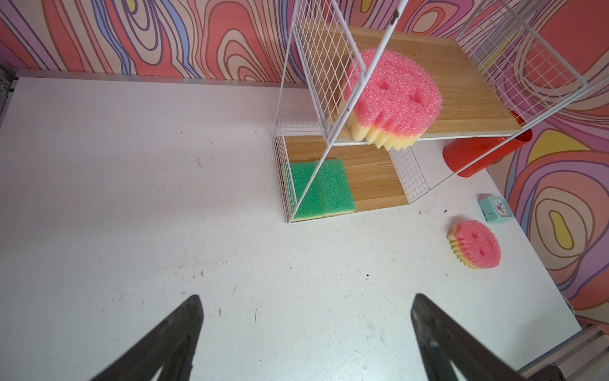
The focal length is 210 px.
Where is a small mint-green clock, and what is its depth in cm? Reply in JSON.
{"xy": [493, 205], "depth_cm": 54.2}
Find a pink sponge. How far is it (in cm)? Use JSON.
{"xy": [474, 243], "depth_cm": 46.6}
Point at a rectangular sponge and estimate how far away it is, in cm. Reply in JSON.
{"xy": [328, 199], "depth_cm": 42.9}
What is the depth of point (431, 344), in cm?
8.1
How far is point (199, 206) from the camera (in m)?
0.392
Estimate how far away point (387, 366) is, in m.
0.359
